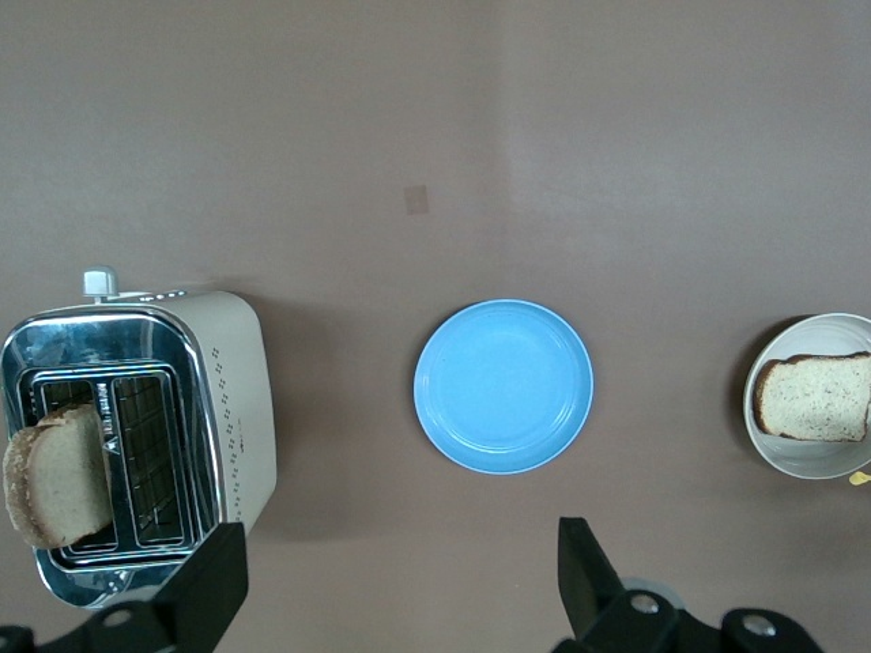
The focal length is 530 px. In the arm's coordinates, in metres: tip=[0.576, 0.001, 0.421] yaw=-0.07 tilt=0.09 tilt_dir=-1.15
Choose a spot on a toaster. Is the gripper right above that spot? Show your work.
Toaster: pixel (168, 363)
Spot straight below the gripper: (415, 325)
Error right in the image: about -0.186 m
Error up in the image: about 0.004 m
Image right, in the arm's axes = (cos(yaw), sin(yaw)) = (cos(-0.07), sin(-0.07)) = (0.998, -0.070)
Image up, in the arm's axes = (-sin(yaw), cos(yaw)) = (0.070, 0.998)
Move = error right * image right + error up * image up = -0.186 * (0.998, -0.070) + 0.004 * (0.070, 0.998) = (-0.185, 0.017) m
Goal = tip + move = (0.576, 0.001) + (-0.185, 0.017) = (0.391, 0.018) m
Distance to move = sqrt((-0.185)^2 + 0.017^2) = 0.186 m
Lined up (within 0.02 m)? 0.186 >= 0.02, so no
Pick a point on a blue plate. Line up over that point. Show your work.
Blue plate: pixel (504, 377)
Spot straight below the gripper: (415, 325)
Error right in the image: about 0.098 m
Error up in the image: about -0.060 m
Image right, in the arm's axes = (cos(yaw), sin(yaw)) = (cos(-0.07), sin(-0.07)) = (0.998, -0.070)
Image up, in the arm's axes = (-sin(yaw), cos(yaw)) = (0.070, 0.998)
Move = error right * image right + error up * image up = 0.098 * (0.998, -0.070) + (-0.060) * (0.070, 0.998) = (0.094, -0.067) m
Goal = tip + move = (0.576, 0.001) + (0.094, -0.067) = (0.670, -0.066) m
Distance to move = sqrt(0.094^2 + (-0.067)^2) = 0.115 m
Lined up before moving (within 0.02 m)? 0.115 >= 0.02, so no
